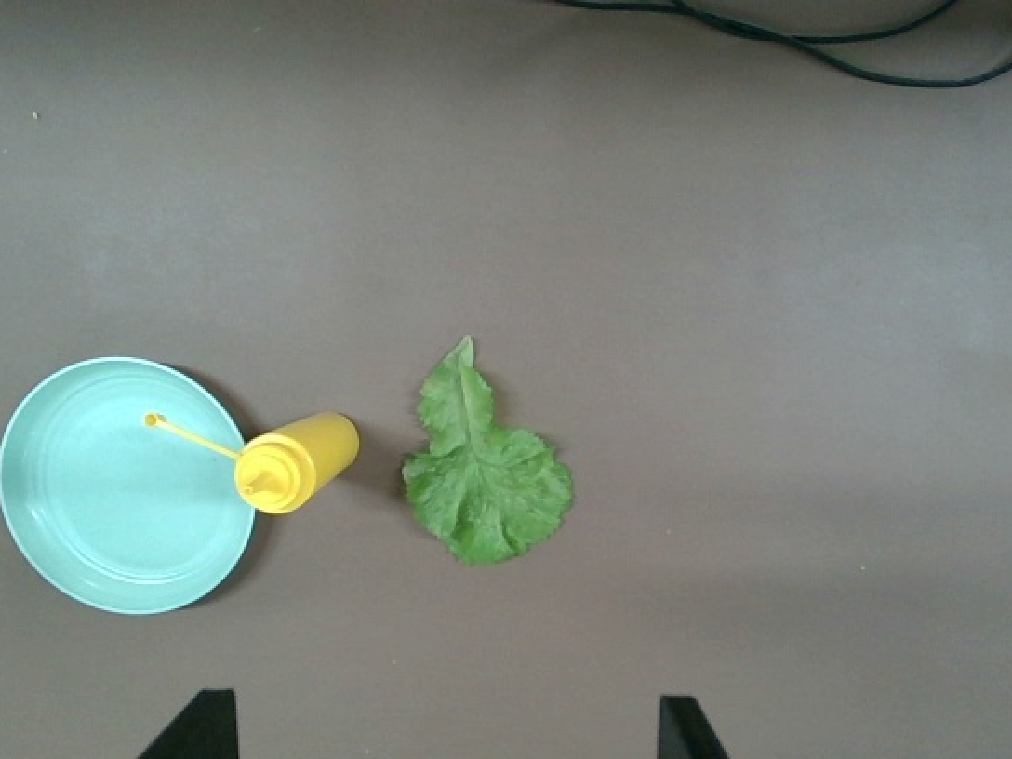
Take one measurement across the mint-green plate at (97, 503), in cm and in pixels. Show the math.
True size ≈ 19.9 cm
Opposite edges: (103, 357), (142, 615)
Size in pixels = √((142 - 103)² + (615 - 357)²) = 261 px
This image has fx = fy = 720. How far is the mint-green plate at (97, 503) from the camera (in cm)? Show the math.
Depth = focal length · true size / size in pixels = 720 · 19.9 / 261 = 54.9 cm
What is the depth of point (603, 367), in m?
0.546
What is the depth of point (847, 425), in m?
0.548
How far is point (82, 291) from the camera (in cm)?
54.6
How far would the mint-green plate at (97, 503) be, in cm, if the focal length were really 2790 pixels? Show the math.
Depth = focal length · true size / size in pixels = 2790 · 19.9 / 261 = 212.7 cm
